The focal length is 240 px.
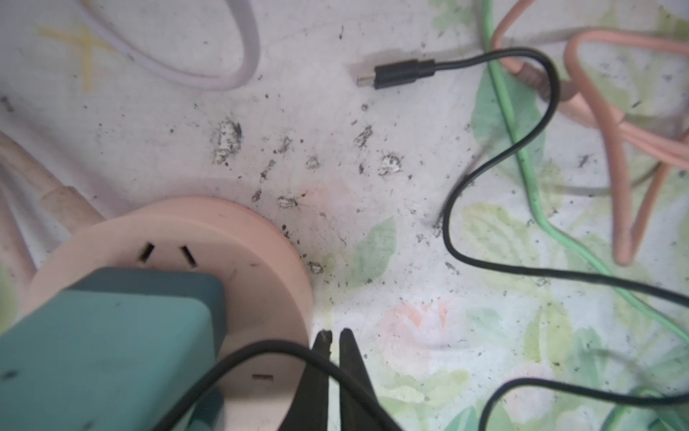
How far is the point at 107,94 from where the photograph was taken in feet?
0.31

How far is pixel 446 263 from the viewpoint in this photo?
4.66 inches

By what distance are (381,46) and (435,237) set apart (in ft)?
0.27

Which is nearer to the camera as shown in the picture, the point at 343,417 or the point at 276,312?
the point at 343,417

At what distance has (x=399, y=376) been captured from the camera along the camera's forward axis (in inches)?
5.13

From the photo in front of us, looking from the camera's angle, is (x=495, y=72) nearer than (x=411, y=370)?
Yes

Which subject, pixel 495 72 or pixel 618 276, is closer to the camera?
pixel 495 72

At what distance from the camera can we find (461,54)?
0.10 metres

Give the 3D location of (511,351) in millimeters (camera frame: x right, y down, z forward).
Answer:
(95, 73, 131)

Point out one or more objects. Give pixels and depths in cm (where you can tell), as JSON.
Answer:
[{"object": "pink round socket", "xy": [261, 268], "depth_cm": 8.5}, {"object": "black cable", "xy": [500, 156]}, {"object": "teal plug", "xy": [108, 336], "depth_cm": 5.5}]

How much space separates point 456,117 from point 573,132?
5.5cm

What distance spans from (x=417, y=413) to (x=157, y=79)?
0.20 meters

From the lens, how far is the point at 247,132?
0.10 m

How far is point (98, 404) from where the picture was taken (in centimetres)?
4.4

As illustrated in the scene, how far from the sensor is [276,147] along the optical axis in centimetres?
10.3

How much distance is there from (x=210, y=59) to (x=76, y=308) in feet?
0.28

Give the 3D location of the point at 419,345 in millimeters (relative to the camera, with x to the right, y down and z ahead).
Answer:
(44, 68, 127)

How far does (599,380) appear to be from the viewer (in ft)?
0.46
